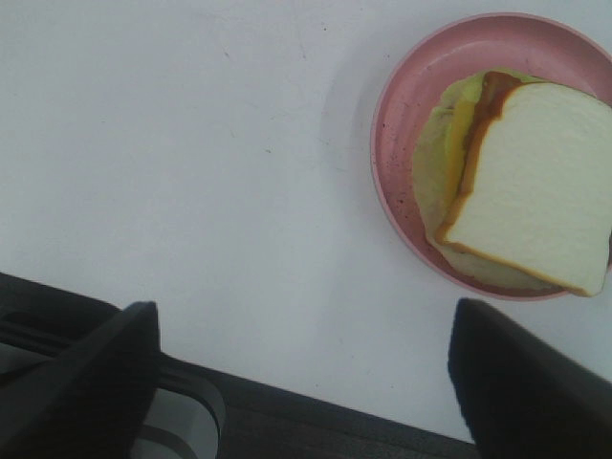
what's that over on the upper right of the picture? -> a sandwich on a pink plate
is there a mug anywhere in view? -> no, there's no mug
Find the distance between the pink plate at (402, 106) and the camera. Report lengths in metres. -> It's roughly 0.367m from the lens.
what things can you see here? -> a sandwich, a pink plate, a white table and dark gripper fingers
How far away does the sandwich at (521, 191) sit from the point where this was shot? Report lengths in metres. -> Estimated at 0.320m.
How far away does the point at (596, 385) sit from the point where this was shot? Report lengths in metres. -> The camera is 0.080m from the point at (596, 385).
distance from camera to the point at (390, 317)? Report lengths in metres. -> Approximately 0.356m.
